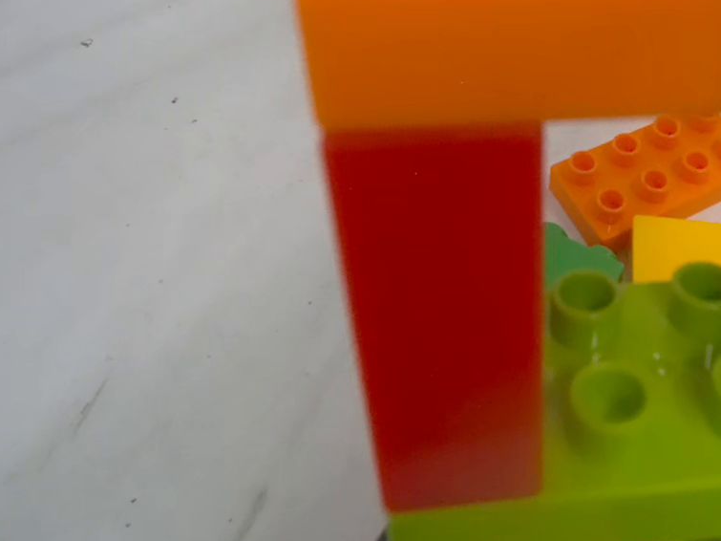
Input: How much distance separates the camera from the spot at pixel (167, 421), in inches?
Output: Depth: 7.2 inches.
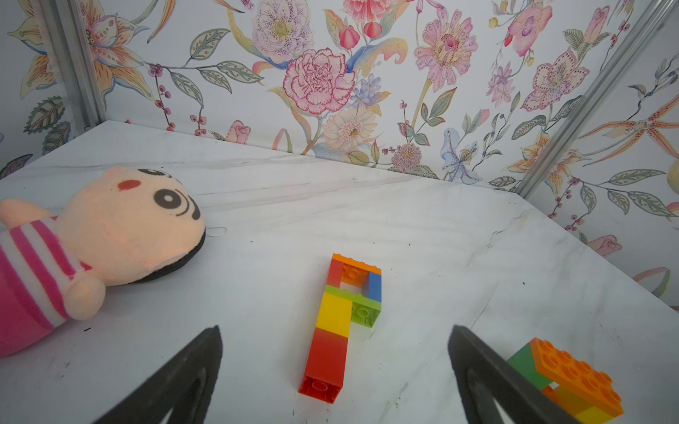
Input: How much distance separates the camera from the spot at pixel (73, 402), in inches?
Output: Depth: 6.4 inches.
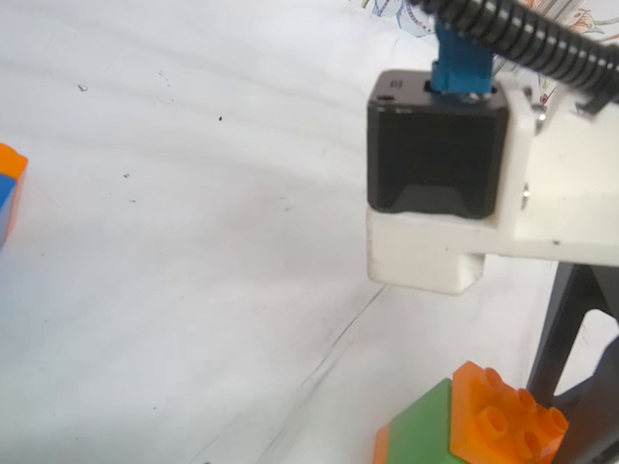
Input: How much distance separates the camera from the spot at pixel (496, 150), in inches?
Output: Depth: 3.4 inches.
